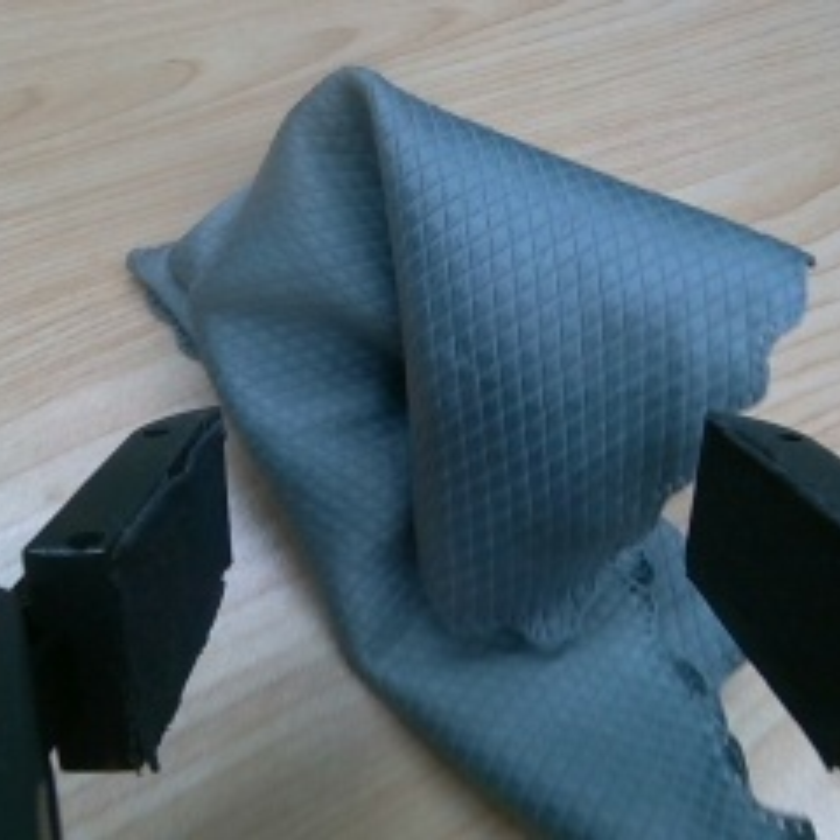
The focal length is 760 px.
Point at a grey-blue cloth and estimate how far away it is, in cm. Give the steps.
Pixel: (474, 323)
Opposite edges: (466, 123), (470, 774)
Size in pixels = √((470 − 466)² + (774 − 123)²) = 651 px
True size ≈ 9.8 cm
Depth = focal length × true size ÷ size in pixels = 760 × 9.8 ÷ 651 = 11.4 cm
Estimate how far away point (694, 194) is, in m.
0.209
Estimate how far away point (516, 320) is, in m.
0.109
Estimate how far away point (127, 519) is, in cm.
7.0
